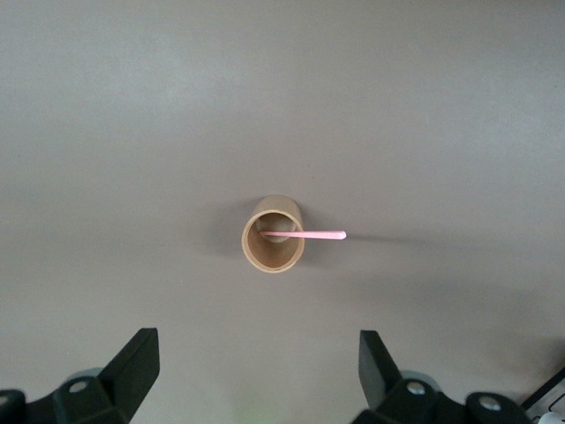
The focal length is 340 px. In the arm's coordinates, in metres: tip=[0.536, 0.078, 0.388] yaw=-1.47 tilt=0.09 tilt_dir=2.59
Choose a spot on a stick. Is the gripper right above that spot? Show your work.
Stick: pixel (305, 234)
Spot straight below the gripper: (288, 205)
Error right in the picture ≈ 0.025 m
Error up in the picture ≈ -0.013 m
Picture right, in the arm's axes = (cos(yaw), sin(yaw)) = (cos(-1.47), sin(-1.47)) = (0.101, -0.995)
Picture up, in the arm's axes = (-sin(yaw), cos(yaw)) = (0.995, 0.101)
Move = error right · picture right + error up · picture up = 0.025 · (0.101, -0.995) + (-0.013) · (0.995, 0.101) = (-0.010, -0.026) m
New position = tip + move = (0.536, 0.078) + (-0.010, -0.026) = (0.526, 0.052) m
Length of the move = √((-0.010)² + (-0.026)²) = 0.028 m
Lined up (within 0.02 m)? 0.028 ≥ 0.02, so no
